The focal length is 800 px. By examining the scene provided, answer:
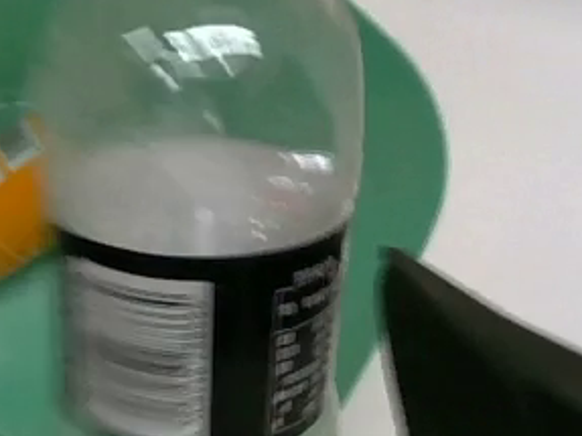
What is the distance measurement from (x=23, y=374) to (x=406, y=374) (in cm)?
34.4

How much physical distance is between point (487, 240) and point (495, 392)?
0.459m

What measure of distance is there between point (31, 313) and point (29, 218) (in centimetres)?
7.5

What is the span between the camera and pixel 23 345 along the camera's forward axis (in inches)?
17.01

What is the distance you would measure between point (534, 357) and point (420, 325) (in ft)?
0.096

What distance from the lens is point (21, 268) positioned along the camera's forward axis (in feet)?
1.433

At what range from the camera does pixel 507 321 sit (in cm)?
11.3

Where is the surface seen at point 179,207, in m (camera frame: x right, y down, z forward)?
(-0.021, -0.002, 0.149)

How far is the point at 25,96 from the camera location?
425mm

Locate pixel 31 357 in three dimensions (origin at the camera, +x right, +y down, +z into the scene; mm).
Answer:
(-145, 78, 433)

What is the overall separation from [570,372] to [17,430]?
0.388 meters

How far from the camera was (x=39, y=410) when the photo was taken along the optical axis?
43.0 centimetres

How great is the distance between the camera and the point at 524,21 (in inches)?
23.02

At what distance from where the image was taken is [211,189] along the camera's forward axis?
0.495 feet

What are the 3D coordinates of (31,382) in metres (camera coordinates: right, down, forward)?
(-0.144, 0.091, 0.431)

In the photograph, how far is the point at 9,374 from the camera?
16.83 inches

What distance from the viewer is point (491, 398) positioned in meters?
0.098

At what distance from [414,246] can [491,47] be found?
36.0 centimetres
